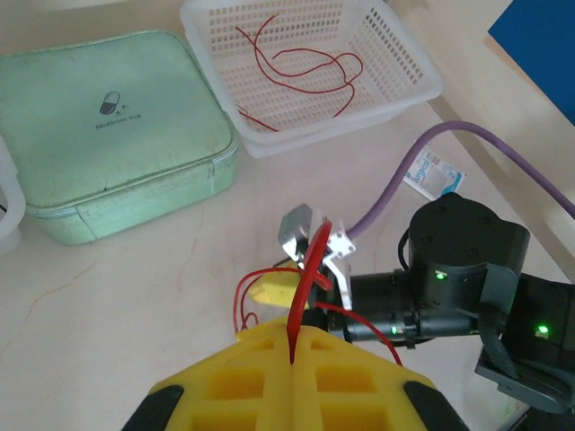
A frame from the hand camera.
[request] Which of the green case at pixel (117, 162) and pixel (229, 395) is the camera farther from? Answer in JSON.
[reply] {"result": "green case at pixel (117, 162)"}
[request] Compute the depth of pixel (482, 408) in camera coordinates. Answer in cm. Answer in JSON.
[reply] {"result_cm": 45.6}
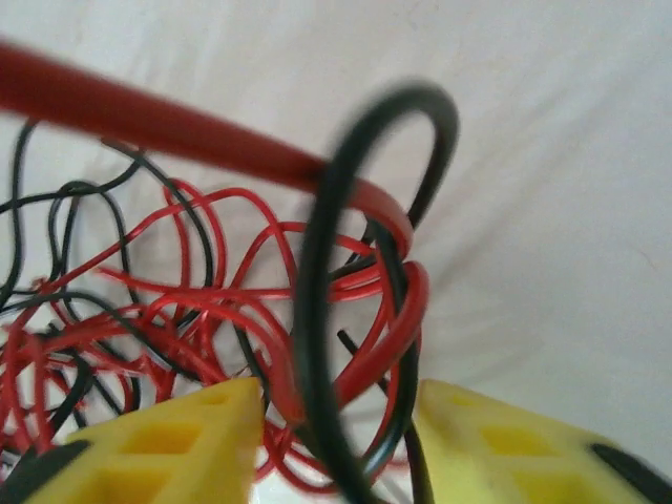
[request] Which of pixel (615, 301) and pixel (256, 35) is the camera farther from? Answer in JSON.
[reply] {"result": "pixel (256, 35)"}
[request] Compute the depth of pixel (374, 274) in camera coordinates. Answer in cm. Answer in JSON.
[reply] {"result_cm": 12.0}
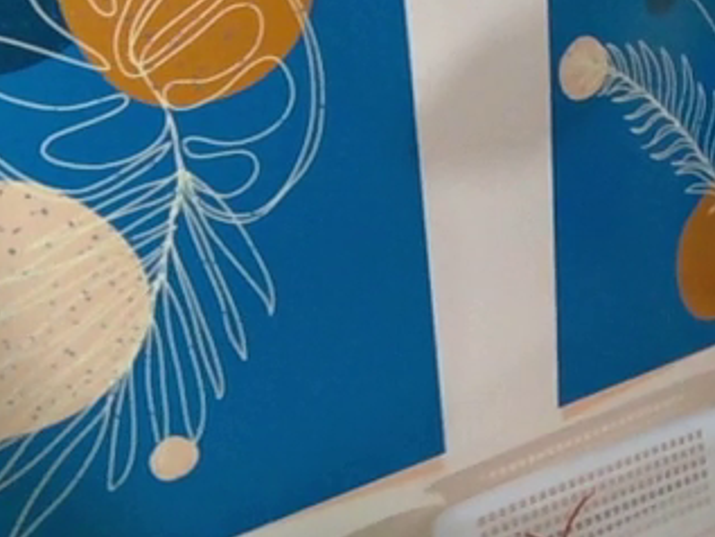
[request] Which of pixel (154, 5) and pixel (398, 122) is the camera farther from? Answer in JSON.
[reply] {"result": "pixel (398, 122)"}
[request] Compute the depth of pixel (528, 25) in camera coordinates. Answer in cm. Answer in JSON.
[reply] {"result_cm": 68.8}
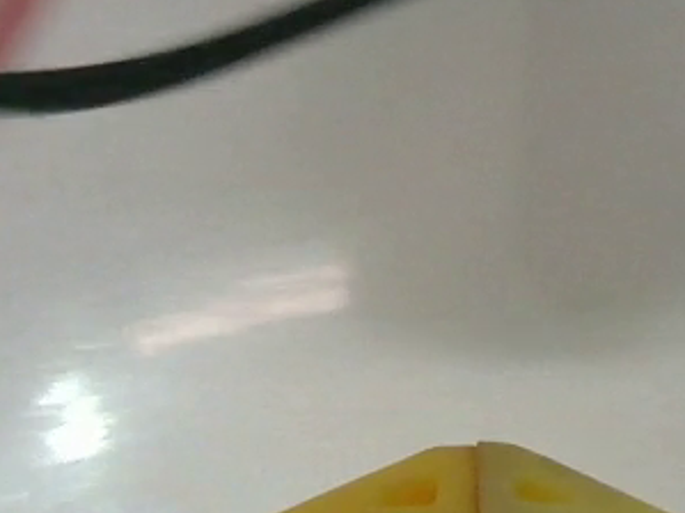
[request] Compute the depth of pixel (269, 381) in camera coordinates. Answer in cm. Answer in JSON.
[reply] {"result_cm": 11.5}
